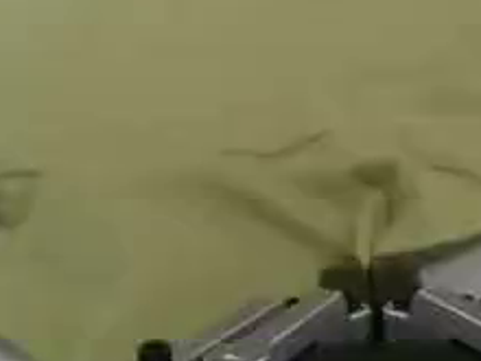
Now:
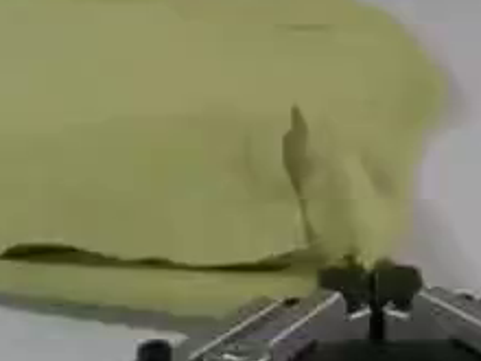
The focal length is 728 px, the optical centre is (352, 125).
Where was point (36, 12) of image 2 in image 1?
out of view
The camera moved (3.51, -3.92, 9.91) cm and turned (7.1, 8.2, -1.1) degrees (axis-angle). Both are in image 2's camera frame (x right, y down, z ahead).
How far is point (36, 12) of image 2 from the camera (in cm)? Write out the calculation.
In image 1: out of view, so can't triangulate
Depth: about 43.8 cm
